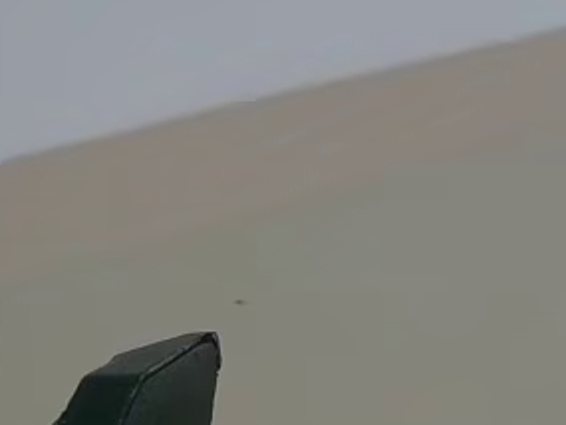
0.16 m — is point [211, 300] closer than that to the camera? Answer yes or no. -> no
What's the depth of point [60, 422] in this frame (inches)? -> 2.9
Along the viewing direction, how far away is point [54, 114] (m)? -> 0.551
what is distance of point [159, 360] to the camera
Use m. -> 0.085
